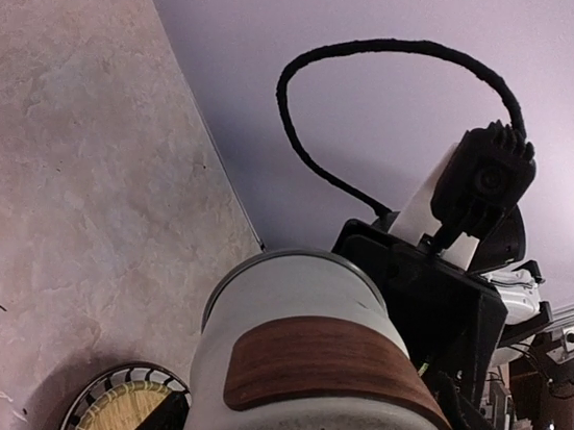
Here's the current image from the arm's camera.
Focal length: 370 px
Prompt: I need to know: is the spot at pixel x=35, y=44 nearer the camera than the spot at pixel x=26, y=391 is? Yes or no?
Response: no

Prompt: If you measured from the camera, would the spot at pixel x=405, y=129 or the spot at pixel x=201, y=300 be closer? Reply in plain English.
Response: Comparing how far the spot at pixel x=405, y=129 and the spot at pixel x=201, y=300 are from the camera, the nearer is the spot at pixel x=201, y=300.

Prompt: Which is the closer of the two, the spot at pixel x=392, y=283 or the spot at pixel x=3, y=133? Reply in plain English.
Response: When the spot at pixel x=392, y=283 and the spot at pixel x=3, y=133 are compared by distance to the camera, the closer is the spot at pixel x=392, y=283.

Prompt: What distance separates the spot at pixel x=235, y=399 from the camera? Round it. Reply in plain English.
Response: The camera depth at the spot at pixel x=235, y=399 is 6 cm.

